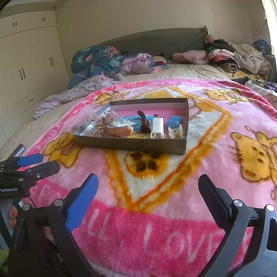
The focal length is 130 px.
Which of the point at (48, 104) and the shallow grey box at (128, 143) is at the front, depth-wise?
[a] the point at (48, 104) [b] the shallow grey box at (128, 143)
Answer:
[b] the shallow grey box at (128, 143)
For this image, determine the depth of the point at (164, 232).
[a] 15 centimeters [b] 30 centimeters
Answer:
[a] 15 centimeters
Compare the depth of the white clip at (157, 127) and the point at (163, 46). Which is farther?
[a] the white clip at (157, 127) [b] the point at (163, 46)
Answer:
[b] the point at (163, 46)
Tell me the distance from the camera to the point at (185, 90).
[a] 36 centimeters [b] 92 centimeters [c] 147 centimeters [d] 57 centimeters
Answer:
[d] 57 centimeters
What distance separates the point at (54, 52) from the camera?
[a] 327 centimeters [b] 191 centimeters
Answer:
[b] 191 centimeters
